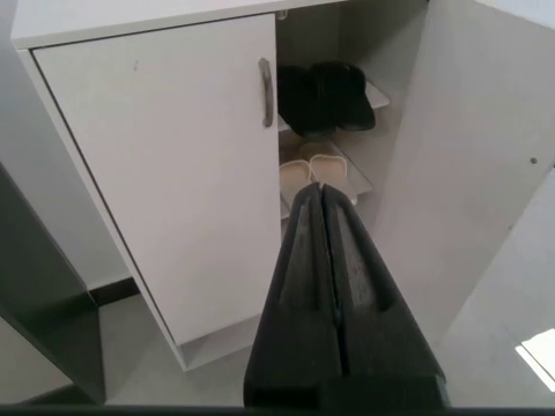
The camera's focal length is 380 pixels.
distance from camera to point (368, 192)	0.784m
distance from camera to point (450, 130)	0.566m
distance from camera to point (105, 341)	0.927m
